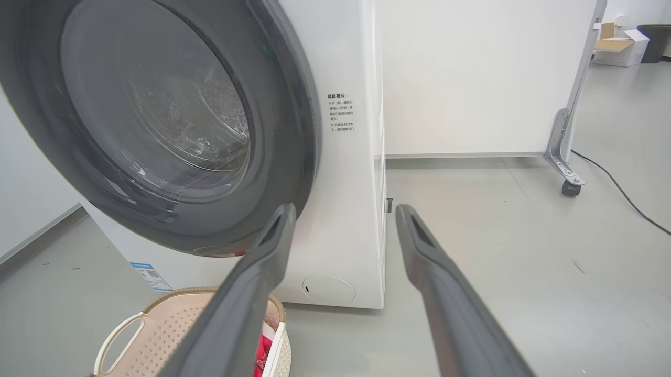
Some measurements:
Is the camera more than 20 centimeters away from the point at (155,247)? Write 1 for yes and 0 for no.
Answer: 1
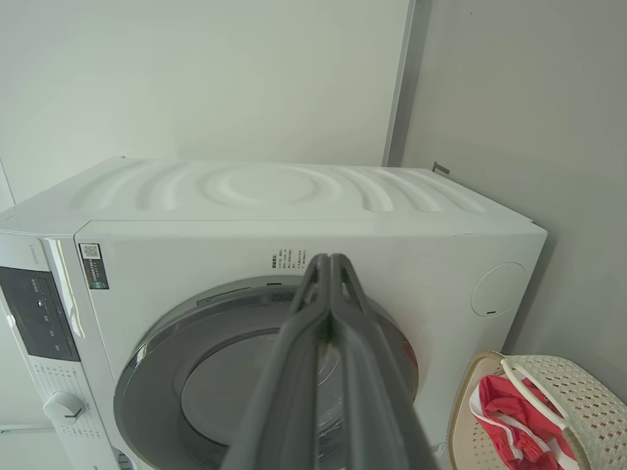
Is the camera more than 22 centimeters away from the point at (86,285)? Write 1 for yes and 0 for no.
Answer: 1
